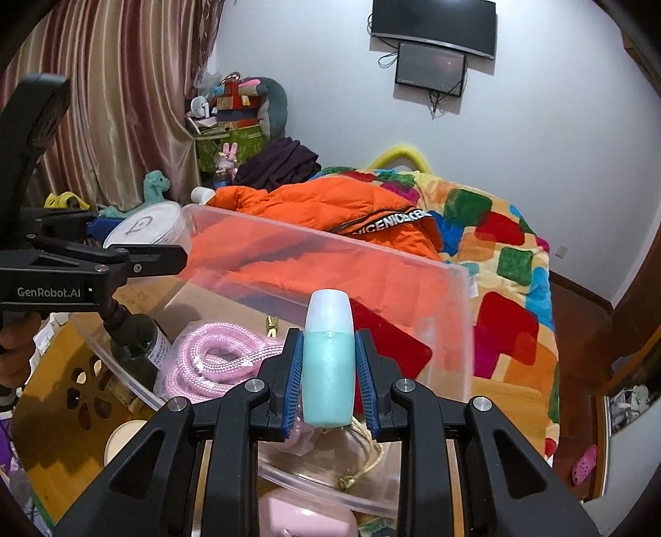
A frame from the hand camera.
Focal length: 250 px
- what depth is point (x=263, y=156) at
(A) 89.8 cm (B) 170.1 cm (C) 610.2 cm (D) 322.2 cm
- A
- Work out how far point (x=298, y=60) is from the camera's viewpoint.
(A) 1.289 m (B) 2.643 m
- A
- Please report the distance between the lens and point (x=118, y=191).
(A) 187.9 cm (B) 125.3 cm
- B
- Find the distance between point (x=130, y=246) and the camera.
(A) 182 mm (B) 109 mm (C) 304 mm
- B
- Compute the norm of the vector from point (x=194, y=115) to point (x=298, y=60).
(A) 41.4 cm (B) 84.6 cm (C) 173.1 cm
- B
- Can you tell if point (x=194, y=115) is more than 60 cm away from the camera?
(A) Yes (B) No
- A
